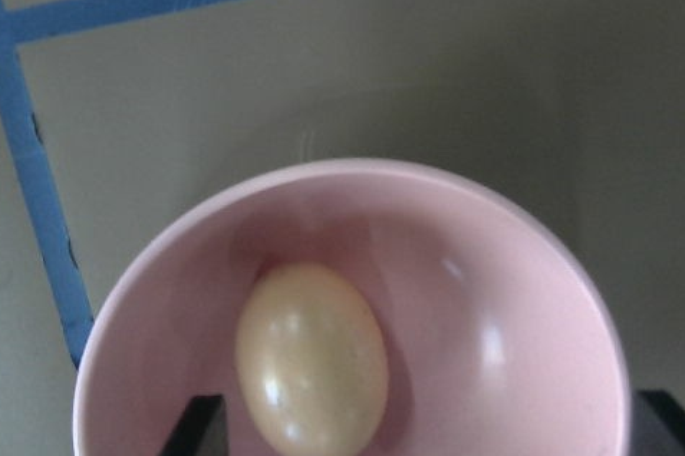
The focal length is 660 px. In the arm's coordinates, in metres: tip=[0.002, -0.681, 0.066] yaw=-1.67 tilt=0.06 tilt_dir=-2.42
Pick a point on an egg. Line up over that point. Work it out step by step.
Egg: pixel (309, 347)
Going straight down, the gripper lands at: (404, 327)
Gap right in the picture: about -0.029 m
Gap up in the picture: about 0.004 m
Picture right, in the arm's axes = (cos(yaw), sin(yaw)) = (cos(-1.67), sin(-1.67)) = (-0.099, -0.995)
Picture up, in the arm's axes = (-sin(yaw), cos(yaw)) = (0.995, -0.099)
Move = gap right * picture right + gap up * picture up = -0.029 * (-0.099, -0.995) + 0.004 * (0.995, -0.099) = (0.007, 0.028) m
New position = tip + move = (0.002, -0.681) + (0.007, 0.028) = (0.009, -0.653) m
Distance to move = sqrt(0.007^2 + 0.028^2) = 0.029 m
Lined up before moving (within 0.02 m)? 0.029 >= 0.02, so no
